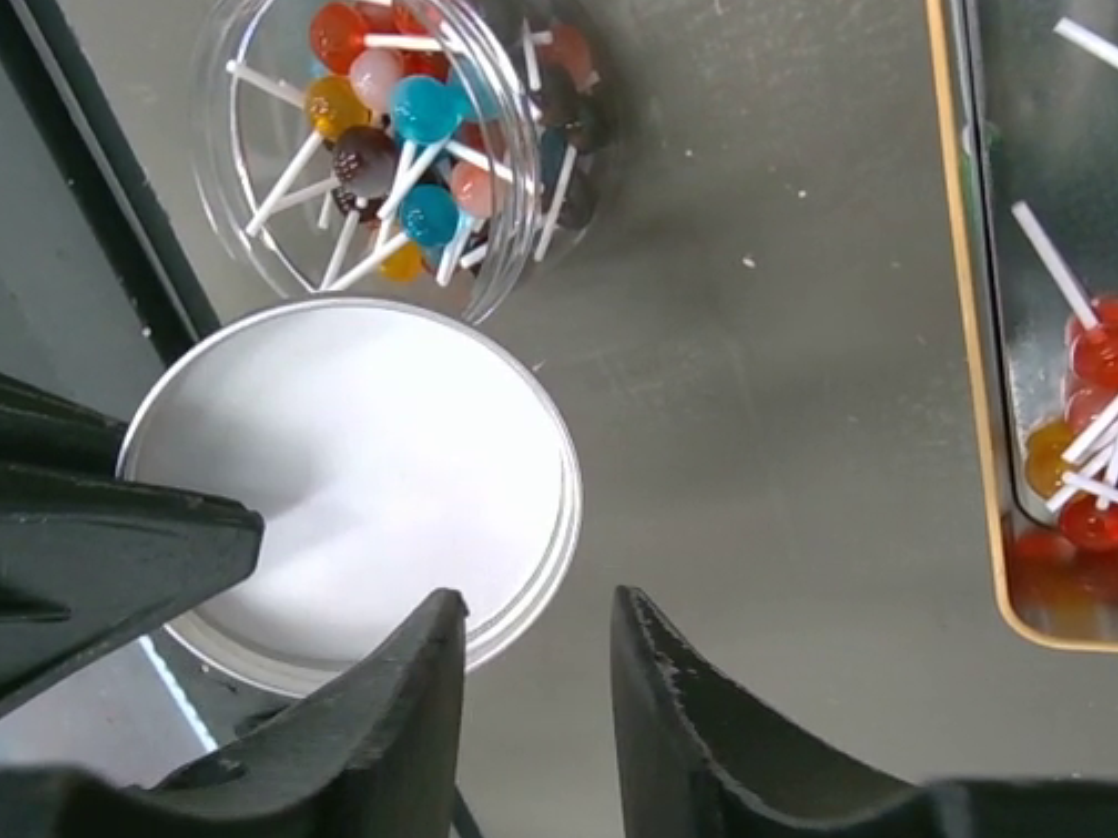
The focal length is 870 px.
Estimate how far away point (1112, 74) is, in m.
0.166
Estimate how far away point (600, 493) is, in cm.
27.1
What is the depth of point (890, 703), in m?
0.258
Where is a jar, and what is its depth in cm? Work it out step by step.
Pixel: (353, 74)
Edge pixels: (195, 132), (618, 143)
Size in pixels = √((618 − 195)² + (143 − 132)²) = 423 px
True size ≈ 10.1 cm
Distance from the camera = focal length × true size ÷ size in pixels = 870 × 10.1 ÷ 423 = 20.8 cm
